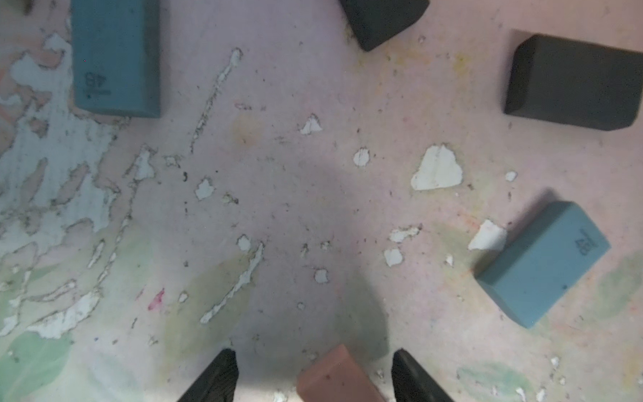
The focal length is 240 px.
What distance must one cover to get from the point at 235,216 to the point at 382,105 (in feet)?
0.230

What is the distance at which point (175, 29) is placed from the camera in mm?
90

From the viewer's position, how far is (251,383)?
9.8 cm

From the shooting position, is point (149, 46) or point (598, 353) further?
point (598, 353)

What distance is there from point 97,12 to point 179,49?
0.024m

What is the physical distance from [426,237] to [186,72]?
0.110 meters

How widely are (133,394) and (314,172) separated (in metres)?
0.114

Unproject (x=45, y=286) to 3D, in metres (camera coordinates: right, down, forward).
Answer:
(-0.109, 0.032, 0.092)

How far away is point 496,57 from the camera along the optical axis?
0.318 ft

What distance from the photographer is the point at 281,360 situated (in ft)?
0.323

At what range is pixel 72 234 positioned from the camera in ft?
0.300

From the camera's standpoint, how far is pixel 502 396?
105mm

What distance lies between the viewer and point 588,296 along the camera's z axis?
105 millimetres

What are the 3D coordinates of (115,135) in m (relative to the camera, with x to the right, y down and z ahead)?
(-0.078, -0.023, 0.091)

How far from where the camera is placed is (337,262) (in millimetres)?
97

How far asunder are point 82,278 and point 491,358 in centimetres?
17.3

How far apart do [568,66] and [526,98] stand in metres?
0.018

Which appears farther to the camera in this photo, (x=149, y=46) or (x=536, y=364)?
(x=536, y=364)

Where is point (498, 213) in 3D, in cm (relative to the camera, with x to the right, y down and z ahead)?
(7.2, 0.5, 10.0)

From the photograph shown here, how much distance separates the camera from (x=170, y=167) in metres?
0.092
